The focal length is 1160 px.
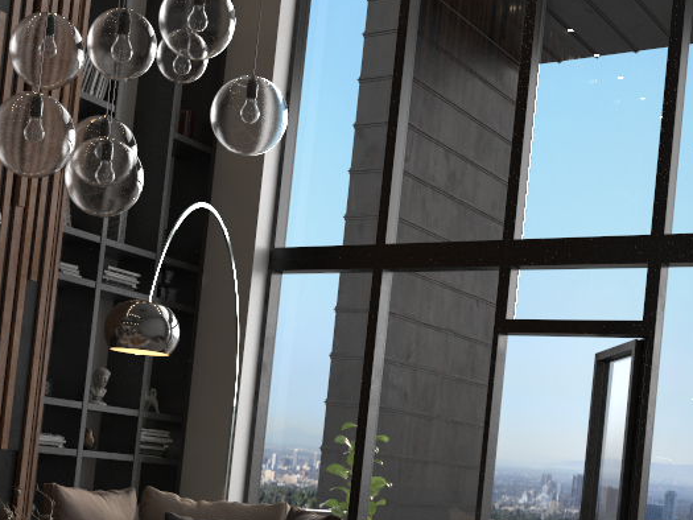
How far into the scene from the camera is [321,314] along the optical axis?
7.61 m

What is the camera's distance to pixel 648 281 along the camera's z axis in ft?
21.0

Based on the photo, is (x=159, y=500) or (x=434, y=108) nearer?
(x=159, y=500)

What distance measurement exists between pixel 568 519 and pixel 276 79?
1832 cm

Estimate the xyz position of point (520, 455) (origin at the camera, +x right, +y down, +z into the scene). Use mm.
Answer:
(3716, 4194, 24813)

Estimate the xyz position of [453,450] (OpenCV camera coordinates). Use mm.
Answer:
(639, 1139, 6905)

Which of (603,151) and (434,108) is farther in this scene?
(434,108)

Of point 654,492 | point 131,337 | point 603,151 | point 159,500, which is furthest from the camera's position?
point 603,151

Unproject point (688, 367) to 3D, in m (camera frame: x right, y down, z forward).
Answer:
(1.80, 0.58, 6.29)

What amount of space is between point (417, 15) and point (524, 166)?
1357 mm

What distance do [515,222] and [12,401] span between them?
3049 millimetres

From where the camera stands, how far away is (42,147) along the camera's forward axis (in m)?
3.19

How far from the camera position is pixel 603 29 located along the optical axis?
22.9 ft

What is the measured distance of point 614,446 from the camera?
6.72 metres

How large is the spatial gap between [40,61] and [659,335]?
3.93 meters

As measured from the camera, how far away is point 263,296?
774 cm

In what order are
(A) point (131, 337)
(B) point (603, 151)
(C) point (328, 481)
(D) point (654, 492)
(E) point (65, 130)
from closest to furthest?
1. (E) point (65, 130)
2. (A) point (131, 337)
3. (D) point (654, 492)
4. (B) point (603, 151)
5. (C) point (328, 481)

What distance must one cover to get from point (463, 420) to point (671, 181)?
175cm

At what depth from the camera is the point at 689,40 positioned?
669cm

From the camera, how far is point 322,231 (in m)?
7.74

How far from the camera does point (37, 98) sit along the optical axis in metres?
3.22

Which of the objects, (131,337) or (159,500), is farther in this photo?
(159,500)

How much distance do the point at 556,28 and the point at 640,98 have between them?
715 millimetres
